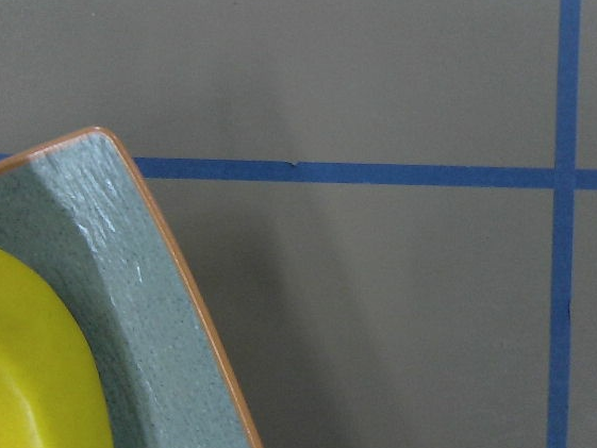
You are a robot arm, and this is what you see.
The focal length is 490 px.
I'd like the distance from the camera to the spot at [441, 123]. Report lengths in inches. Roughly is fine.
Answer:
about 10 inches
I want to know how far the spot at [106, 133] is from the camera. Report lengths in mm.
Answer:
about 181 millimeters
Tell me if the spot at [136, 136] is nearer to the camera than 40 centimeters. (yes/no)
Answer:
yes
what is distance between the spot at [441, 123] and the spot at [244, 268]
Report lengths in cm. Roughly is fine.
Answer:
about 12 centimeters
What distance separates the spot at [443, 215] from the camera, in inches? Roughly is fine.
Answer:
about 10 inches
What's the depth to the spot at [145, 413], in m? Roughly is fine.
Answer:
about 0.20 meters
